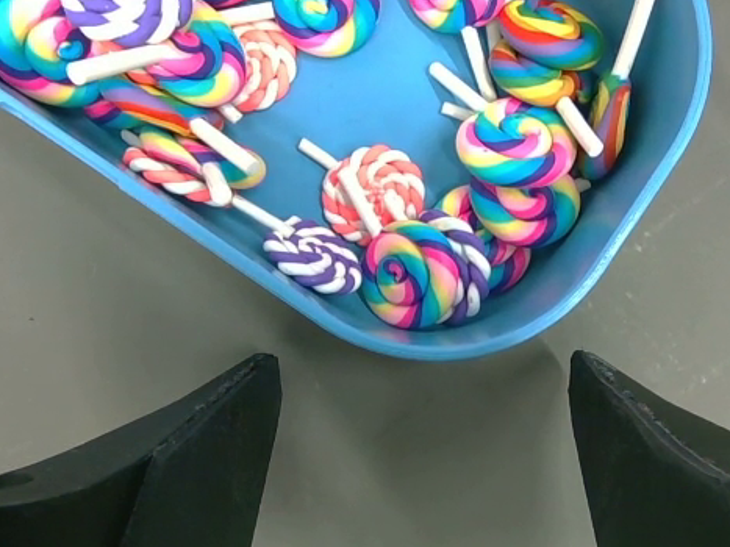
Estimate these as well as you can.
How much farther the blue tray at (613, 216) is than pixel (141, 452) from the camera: 5.6 centimetres.
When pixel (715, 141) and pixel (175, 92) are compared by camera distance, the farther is pixel (715, 141).
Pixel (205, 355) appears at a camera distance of 18.4 centimetres.
